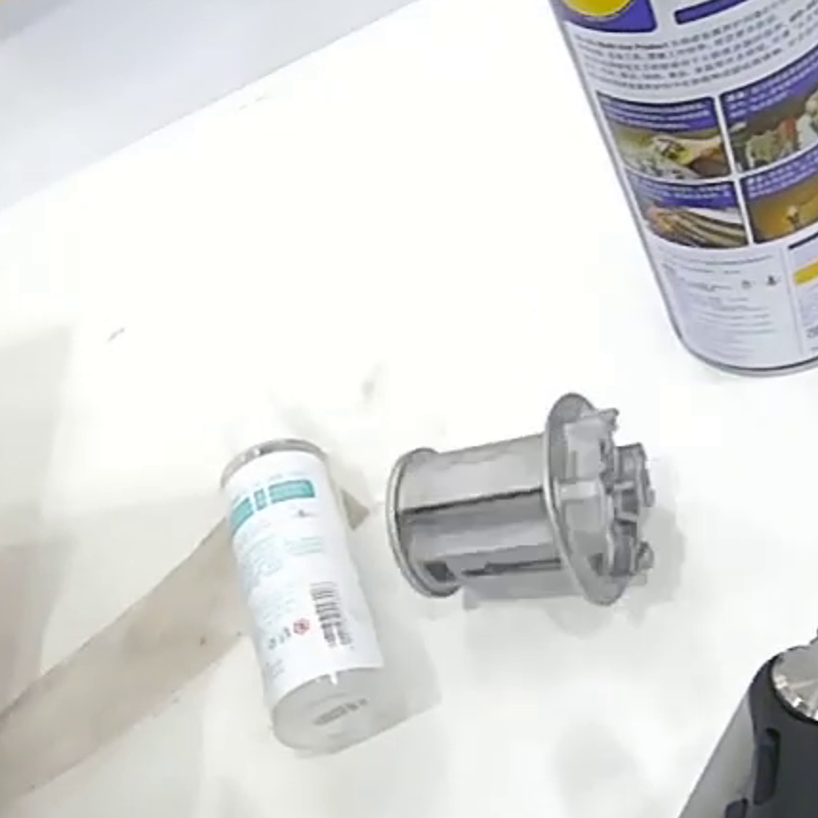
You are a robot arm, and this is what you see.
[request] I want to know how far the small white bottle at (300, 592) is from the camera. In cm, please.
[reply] 27.6 centimetres.
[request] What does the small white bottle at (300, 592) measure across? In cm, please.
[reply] 3.7 centimetres.
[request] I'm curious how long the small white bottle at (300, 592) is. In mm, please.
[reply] 101 millimetres.
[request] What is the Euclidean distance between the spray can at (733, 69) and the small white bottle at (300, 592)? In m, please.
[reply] 0.182 metres.
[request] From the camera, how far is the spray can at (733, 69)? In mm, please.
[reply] 182 millimetres.
